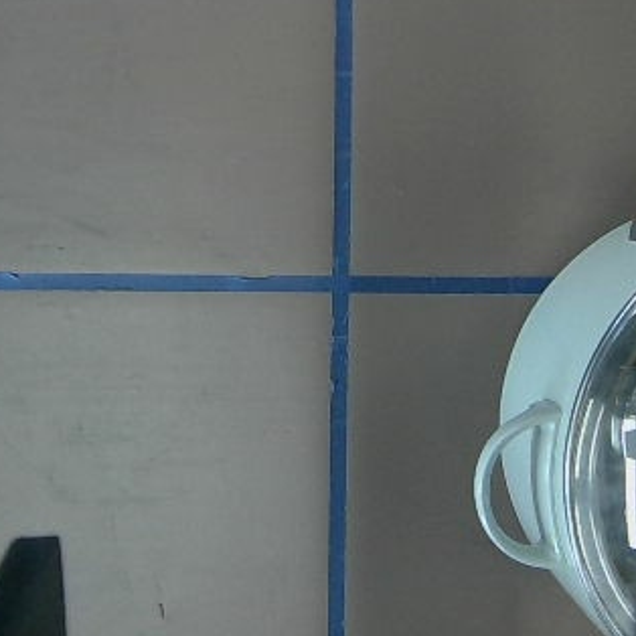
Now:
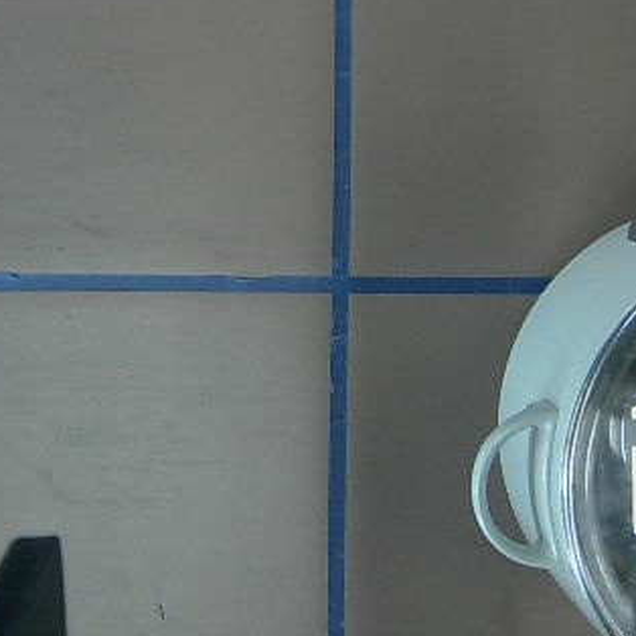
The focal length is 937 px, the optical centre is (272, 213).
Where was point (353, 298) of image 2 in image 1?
[353, 298]
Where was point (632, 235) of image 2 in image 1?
[634, 235]
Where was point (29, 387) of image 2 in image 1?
[30, 387]
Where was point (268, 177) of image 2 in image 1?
[269, 176]
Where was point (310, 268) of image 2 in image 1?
[311, 267]
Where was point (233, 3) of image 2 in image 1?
[234, 2]
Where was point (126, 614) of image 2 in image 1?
[127, 614]
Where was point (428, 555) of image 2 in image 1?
[429, 555]
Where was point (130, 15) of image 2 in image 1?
[131, 14]
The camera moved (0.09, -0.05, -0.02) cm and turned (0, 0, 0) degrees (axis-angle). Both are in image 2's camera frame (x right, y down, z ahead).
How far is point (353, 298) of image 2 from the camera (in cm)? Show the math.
Match in image 1: (353, 298)
Lens distortion: small
With the camera's turn undone = (353, 298) rotated by (0, 0, 0) degrees = (353, 298)
Disparity in x = 353 - 353 = 0 px, too small to triangulate
Estimated depth: about 54.5 cm
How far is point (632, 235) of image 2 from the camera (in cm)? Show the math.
Match in image 1: (634, 235)
Lens distortion: small
With the camera's turn undone = (634, 235) rotated by (0, 0, 0) degrees = (634, 235)
Disparity in x = 634 - 632 = 2 px, too small to triangulate
Estimated depth: about 46.6 cm
